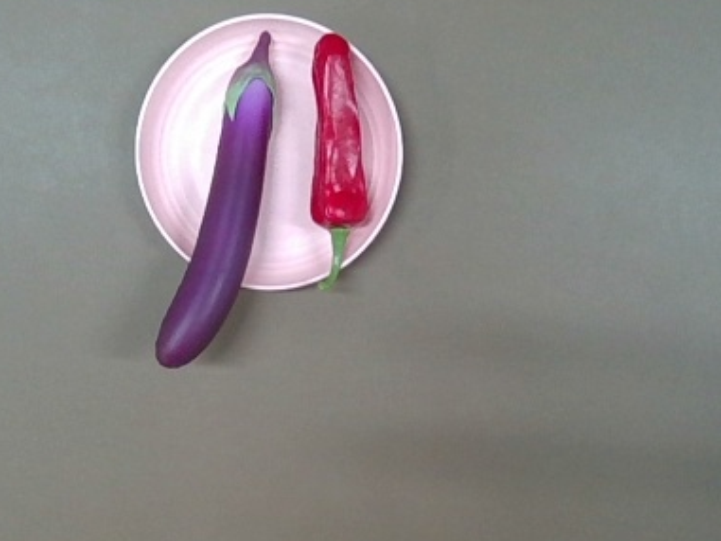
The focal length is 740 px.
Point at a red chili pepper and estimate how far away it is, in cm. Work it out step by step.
Position in the image: (339, 180)
Edges: (339, 34), (339, 271)
Span in pixels = 271 - 34 = 237 px
Actual span ≈ 16.7 cm
Depth = focal length × actual span / span in pixels = 740 × 16.7 / 237 = 52.1 cm
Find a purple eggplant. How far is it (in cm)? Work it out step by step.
Position in the image: (205, 297)
Edges: (184, 363), (268, 66)
Span in pixels = √((268 - 184)² + (363 - 66)²) = 309 px
Actual span ≈ 22.2 cm
Depth = focal length × actual span / span in pixels = 740 × 22.2 / 309 = 53.2 cm
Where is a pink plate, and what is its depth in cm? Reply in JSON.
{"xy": [184, 101], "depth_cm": 55.0}
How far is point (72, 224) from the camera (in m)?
0.575
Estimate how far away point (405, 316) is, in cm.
59.1
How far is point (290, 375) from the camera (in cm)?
60.0
